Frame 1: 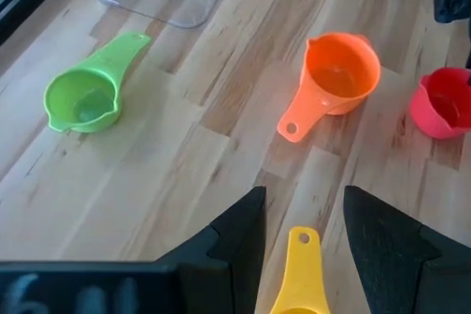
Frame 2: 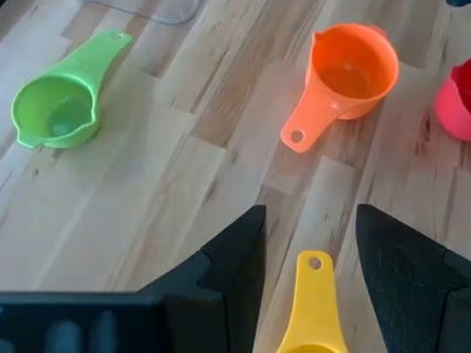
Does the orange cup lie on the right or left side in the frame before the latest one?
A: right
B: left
A
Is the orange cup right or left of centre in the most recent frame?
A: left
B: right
B
